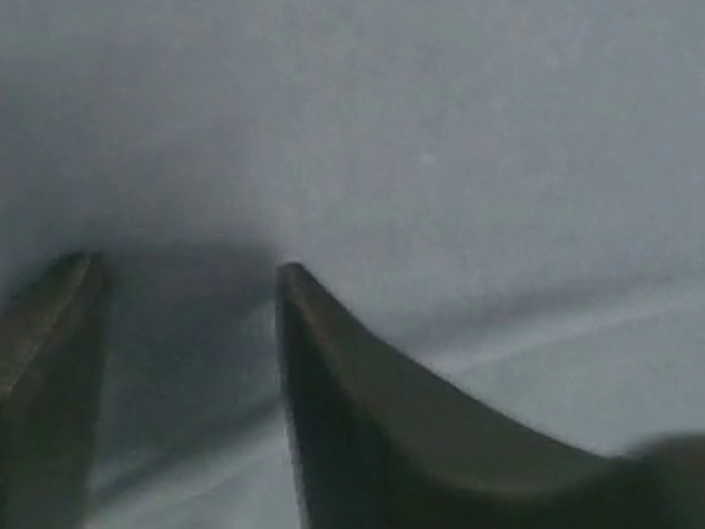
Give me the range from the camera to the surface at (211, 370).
The surface at (211, 370) sits about 15.7 centimetres away.
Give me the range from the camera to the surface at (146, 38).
The surface at (146, 38) sits about 13.1 centimetres away.
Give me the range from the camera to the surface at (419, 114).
The surface at (419, 114) sits about 15.1 centimetres away.
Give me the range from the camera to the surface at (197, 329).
The surface at (197, 329) sits about 15.3 centimetres away.
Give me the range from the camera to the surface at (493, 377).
The surface at (493, 377) sits about 17.9 centimetres away.
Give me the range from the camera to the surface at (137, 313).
The surface at (137, 313) sits about 14.9 centimetres away.
